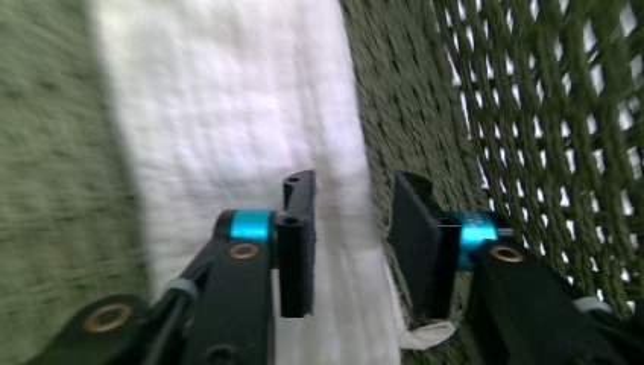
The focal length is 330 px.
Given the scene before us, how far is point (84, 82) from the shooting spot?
0.113 m

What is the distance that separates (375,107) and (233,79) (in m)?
0.060

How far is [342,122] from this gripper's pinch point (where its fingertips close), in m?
0.043

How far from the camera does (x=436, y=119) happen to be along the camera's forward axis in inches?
5.93

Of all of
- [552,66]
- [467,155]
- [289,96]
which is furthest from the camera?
[467,155]

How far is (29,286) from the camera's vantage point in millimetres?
111

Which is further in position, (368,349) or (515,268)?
(368,349)

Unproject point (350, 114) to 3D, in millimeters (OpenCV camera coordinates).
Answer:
(12, -29, 141)

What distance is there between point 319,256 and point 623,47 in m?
0.120

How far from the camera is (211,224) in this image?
12.8cm

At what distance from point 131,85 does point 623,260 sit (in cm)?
17.9

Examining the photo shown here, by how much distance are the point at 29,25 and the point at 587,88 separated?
178mm

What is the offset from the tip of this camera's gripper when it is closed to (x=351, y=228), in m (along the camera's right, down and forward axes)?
(0.003, 0.013, 0.033)

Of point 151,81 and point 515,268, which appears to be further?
point 151,81

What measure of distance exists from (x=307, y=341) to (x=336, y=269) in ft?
0.109

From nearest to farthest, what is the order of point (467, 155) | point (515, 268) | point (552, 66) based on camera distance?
point (515, 268) → point (552, 66) → point (467, 155)

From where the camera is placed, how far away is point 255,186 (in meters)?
0.133

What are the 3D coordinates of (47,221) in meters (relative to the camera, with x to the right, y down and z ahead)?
(-0.094, 0.013, 0.112)

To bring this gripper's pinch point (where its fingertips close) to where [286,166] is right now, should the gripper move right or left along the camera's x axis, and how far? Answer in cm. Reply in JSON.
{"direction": "left", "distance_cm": 2.4}

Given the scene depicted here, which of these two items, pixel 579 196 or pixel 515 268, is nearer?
pixel 515 268

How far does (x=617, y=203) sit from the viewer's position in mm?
104

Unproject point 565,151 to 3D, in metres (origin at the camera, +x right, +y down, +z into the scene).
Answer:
(0.084, -0.011, 0.113)

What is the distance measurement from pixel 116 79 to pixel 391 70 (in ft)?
0.353

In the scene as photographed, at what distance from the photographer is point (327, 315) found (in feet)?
0.476

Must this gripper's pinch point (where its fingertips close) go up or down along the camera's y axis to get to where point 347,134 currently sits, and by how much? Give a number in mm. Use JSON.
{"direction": "up", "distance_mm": 28}

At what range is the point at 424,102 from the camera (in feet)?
0.487

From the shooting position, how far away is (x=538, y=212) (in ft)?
0.439
